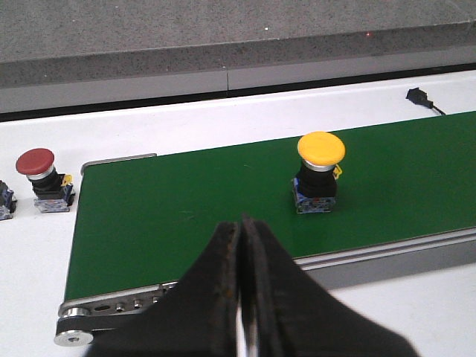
- From this vantage point, how far off is the green conveyor belt seen at (149, 212)?
A. 0.35 metres
B. 0.16 metres
- A
- Give your best guess for how wide the red-capped button seen at (35, 161) is. A rough figure will do.
- 0.04 metres
- open gripper how much for the yellow button seen at (320, 148)?
A. 0.04 metres
B. 0.06 metres
C. 0.02 metres
D. 0.10 metres
- A
- So how far away from us is the red-capped button seen at (35, 161) in this picture?
A. 1.12 metres
B. 0.39 metres
C. 0.66 metres
D. 0.23 metres
- B
